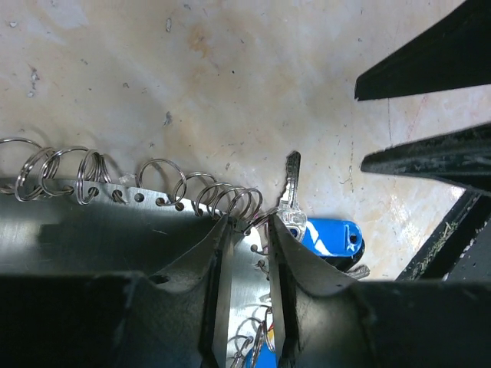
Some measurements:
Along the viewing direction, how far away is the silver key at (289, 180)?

It's roughly 173 millimetres from the lens.

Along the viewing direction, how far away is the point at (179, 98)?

It's roughly 142 millimetres from the lens.

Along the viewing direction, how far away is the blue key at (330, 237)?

It's roughly 183 millimetres from the lens.

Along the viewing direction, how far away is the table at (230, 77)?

It's roughly 152 millimetres from the lens.

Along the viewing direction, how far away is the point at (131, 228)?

It's roughly 134 millimetres from the lens.

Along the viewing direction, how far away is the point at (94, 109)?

It's roughly 128 millimetres from the lens.

